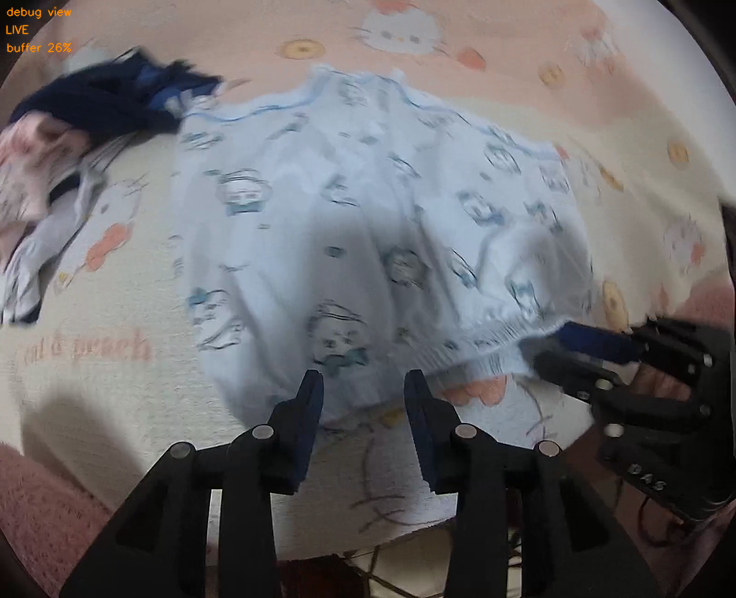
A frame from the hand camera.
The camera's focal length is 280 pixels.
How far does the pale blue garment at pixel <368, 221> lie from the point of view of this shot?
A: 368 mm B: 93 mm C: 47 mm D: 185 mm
D
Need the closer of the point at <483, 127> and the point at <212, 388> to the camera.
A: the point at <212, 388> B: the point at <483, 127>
A
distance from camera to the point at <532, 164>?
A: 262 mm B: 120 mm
A
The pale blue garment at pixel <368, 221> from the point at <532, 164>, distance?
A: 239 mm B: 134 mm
A
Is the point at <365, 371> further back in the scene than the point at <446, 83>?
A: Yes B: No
B
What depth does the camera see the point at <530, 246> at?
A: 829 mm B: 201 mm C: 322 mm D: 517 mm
B
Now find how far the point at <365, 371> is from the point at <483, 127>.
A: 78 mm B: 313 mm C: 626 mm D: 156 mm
B
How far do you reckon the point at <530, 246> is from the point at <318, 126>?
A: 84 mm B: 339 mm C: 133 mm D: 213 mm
D
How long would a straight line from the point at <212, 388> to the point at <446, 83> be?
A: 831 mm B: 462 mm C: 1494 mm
B
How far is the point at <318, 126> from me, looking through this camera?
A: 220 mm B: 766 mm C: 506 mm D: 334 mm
A
